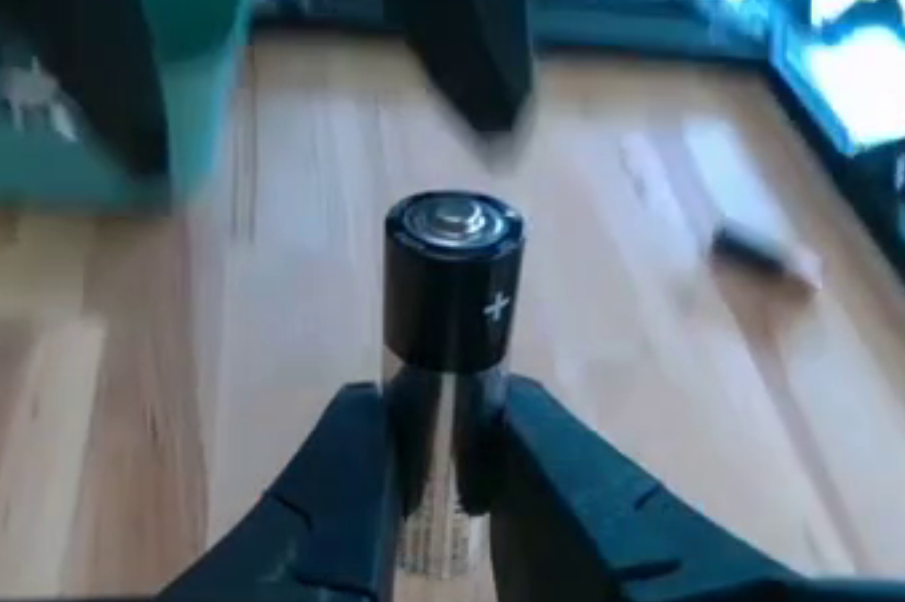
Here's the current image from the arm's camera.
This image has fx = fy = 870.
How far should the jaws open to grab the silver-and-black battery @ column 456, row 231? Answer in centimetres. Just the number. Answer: 1.2
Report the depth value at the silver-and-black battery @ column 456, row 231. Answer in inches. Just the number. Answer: 3.2
